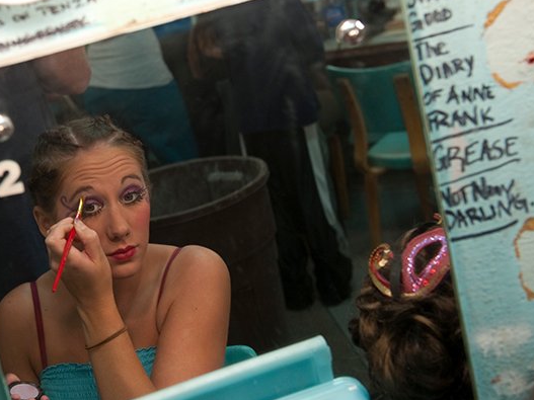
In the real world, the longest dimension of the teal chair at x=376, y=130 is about 0.6 metres.
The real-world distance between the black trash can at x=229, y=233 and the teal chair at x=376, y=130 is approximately 0.7 metres.
